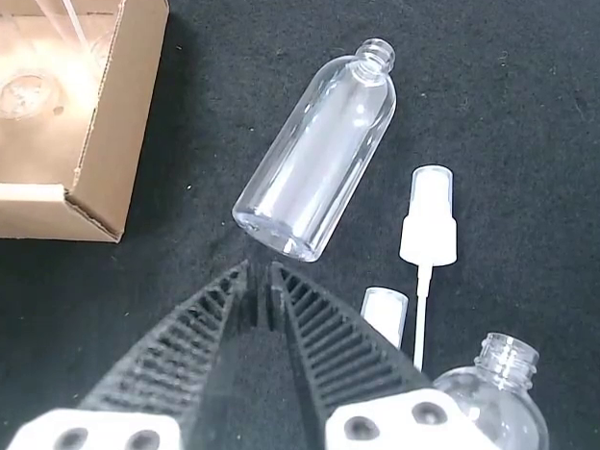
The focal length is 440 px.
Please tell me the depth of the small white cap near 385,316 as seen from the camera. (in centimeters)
about 18.2 cm

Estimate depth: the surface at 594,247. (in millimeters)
about 193 mm

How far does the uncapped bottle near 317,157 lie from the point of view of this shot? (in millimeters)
about 188 mm

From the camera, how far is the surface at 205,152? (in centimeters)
about 22.5 cm

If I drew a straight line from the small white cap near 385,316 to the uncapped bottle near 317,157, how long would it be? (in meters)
about 0.073 m

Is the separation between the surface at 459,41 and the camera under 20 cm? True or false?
false

